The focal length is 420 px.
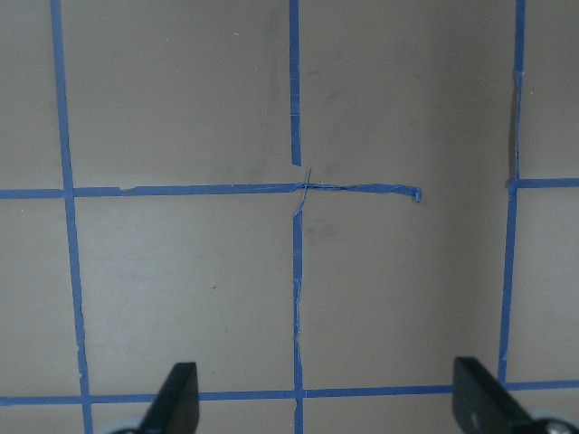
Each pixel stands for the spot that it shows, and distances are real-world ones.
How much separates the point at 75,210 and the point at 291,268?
24.3 cm

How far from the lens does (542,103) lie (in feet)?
1.468

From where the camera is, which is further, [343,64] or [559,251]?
[559,251]

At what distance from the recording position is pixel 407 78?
0.441 meters

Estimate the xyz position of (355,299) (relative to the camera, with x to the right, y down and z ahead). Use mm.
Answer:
(73, 92, 475)

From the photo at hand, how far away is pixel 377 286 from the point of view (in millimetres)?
473

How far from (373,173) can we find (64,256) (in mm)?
349

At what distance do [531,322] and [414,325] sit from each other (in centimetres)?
13.6

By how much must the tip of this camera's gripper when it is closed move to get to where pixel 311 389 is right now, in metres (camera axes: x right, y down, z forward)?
(0.012, 0.142, 0.329)

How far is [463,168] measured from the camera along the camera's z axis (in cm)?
45.6

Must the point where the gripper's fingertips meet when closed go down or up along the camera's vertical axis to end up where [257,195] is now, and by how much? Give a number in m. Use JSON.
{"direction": "up", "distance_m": 0.082}

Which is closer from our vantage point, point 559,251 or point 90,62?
point 90,62

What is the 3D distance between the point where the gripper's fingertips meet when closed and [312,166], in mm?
313

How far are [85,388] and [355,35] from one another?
1.615 ft

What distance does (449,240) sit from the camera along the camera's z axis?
18.40 inches

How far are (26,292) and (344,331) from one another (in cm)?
35.8

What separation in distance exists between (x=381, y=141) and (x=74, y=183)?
13.05 inches

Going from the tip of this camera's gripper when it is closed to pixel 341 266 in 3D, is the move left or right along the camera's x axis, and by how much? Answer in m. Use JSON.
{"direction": "right", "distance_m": 0.045}

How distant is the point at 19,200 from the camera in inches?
17.72

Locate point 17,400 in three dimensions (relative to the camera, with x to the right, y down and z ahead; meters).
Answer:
(-0.316, 0.212, 0.483)

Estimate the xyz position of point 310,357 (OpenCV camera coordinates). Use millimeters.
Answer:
(23, 160, 484)

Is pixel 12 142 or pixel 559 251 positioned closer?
pixel 12 142

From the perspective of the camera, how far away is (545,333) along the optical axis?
19.13 inches

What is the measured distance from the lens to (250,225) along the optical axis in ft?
1.509

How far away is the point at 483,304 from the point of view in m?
0.479
